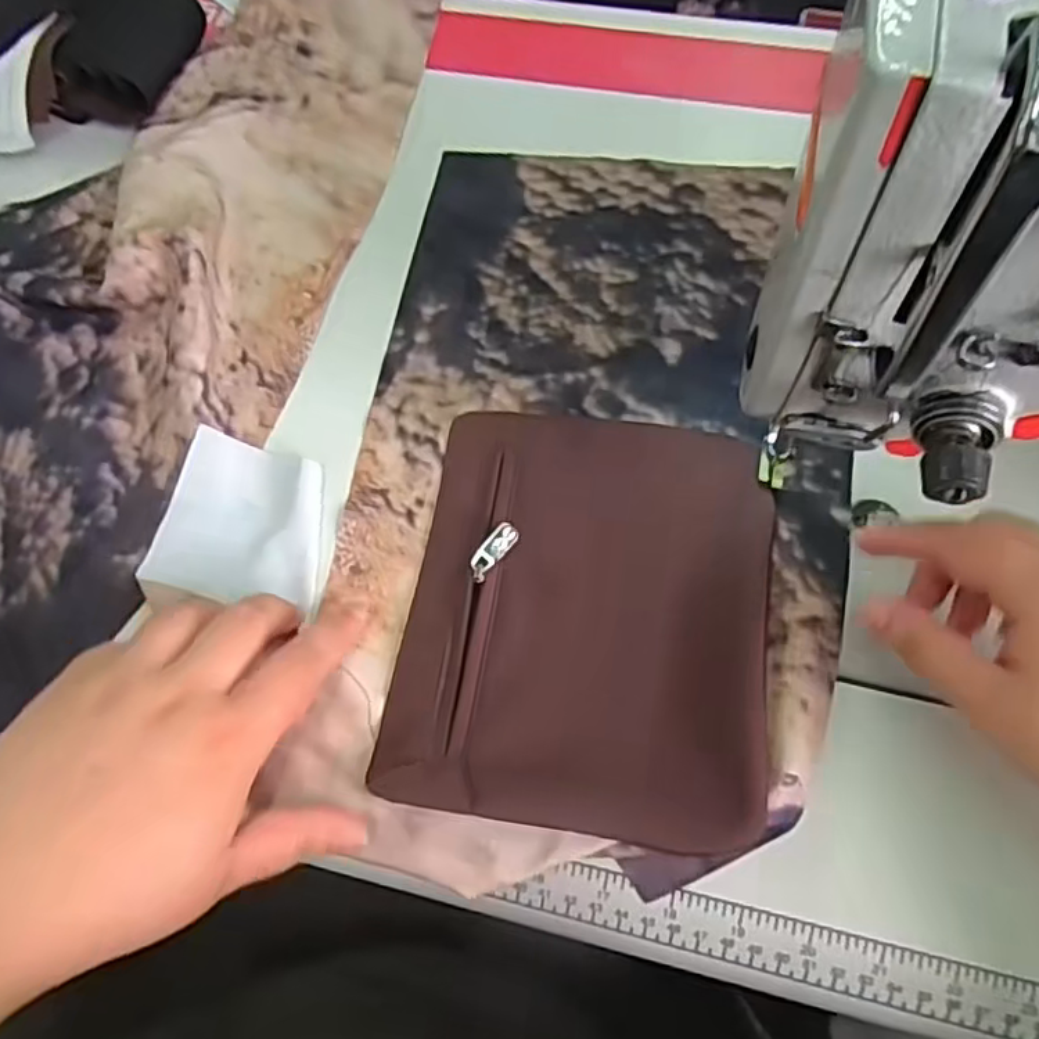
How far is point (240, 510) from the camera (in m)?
0.365
